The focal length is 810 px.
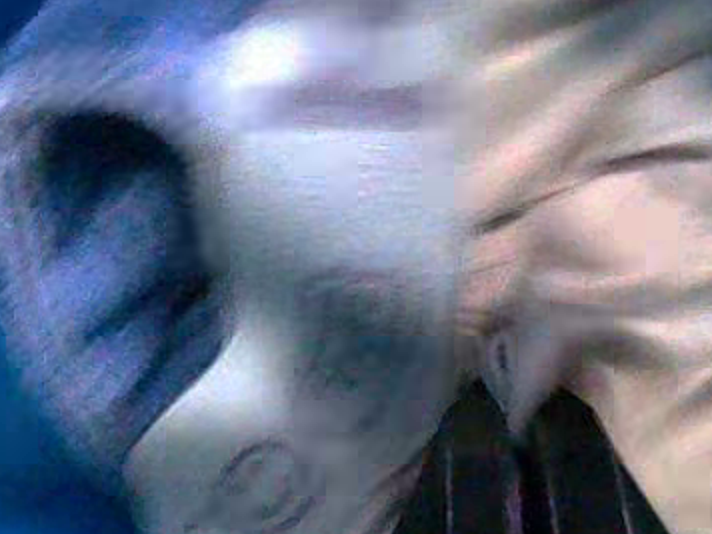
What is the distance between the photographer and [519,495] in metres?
0.071

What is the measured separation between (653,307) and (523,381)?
0.067 ft

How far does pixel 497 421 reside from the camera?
0.272 ft

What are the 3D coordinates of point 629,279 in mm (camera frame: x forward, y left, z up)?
(102, -35, -2)

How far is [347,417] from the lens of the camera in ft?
0.345

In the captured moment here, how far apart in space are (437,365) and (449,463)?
0.087 ft

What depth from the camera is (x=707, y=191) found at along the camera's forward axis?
0.102 m

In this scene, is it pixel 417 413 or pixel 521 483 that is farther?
pixel 417 413

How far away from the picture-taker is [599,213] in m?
0.104

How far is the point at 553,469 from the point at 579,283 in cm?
3.1

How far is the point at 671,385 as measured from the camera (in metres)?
0.103

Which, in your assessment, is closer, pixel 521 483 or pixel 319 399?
pixel 521 483

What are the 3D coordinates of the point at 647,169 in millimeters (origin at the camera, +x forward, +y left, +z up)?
(104, -38, 13)

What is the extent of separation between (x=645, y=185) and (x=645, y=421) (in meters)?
0.031

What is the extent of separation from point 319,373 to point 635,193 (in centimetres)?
4.7

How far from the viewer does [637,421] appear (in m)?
0.104

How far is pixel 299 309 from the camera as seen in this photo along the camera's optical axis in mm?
104

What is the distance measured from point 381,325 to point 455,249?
0.043 ft

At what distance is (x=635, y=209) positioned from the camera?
10.3 centimetres

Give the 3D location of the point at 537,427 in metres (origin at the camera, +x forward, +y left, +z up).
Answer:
(0.090, -0.021, -0.018)
